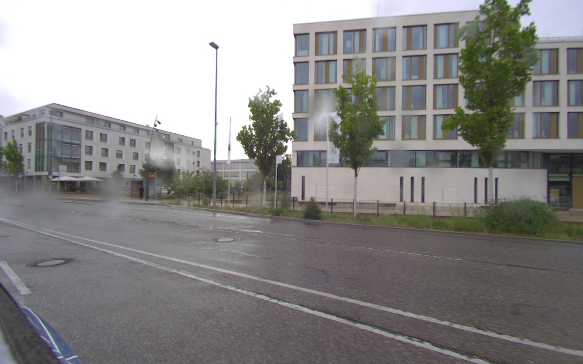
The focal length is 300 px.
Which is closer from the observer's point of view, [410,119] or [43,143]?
[410,119]

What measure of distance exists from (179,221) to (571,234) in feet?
44.0

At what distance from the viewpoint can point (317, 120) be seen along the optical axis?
3536 centimetres

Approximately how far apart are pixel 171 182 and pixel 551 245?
44.0 m

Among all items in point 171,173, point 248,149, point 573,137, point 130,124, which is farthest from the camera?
point 130,124

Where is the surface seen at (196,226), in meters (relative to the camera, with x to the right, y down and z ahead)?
(-3.42, 1.67, 11.39)

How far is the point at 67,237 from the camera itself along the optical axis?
936 cm

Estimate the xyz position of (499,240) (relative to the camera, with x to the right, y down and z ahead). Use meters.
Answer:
(6.28, 1.71, 8.98)

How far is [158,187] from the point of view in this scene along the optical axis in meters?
39.3

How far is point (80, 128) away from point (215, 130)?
55586 mm

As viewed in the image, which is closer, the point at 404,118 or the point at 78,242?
the point at 78,242

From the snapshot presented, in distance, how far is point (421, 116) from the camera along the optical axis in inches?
1318

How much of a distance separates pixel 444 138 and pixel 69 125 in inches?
2527

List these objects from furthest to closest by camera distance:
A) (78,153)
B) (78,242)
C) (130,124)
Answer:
(130,124)
(78,153)
(78,242)

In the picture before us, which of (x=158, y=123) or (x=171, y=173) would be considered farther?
(x=171, y=173)

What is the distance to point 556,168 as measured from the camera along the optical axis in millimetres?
38215

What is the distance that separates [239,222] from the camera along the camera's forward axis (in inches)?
495

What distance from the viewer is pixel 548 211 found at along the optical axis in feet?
28.4

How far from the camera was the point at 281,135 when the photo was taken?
16.3m

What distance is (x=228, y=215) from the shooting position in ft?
52.4

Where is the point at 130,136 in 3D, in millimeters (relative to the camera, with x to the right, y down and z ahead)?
(-36899, -10091, 71458)

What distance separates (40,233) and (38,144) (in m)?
59.8

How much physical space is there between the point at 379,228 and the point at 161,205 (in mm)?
18528
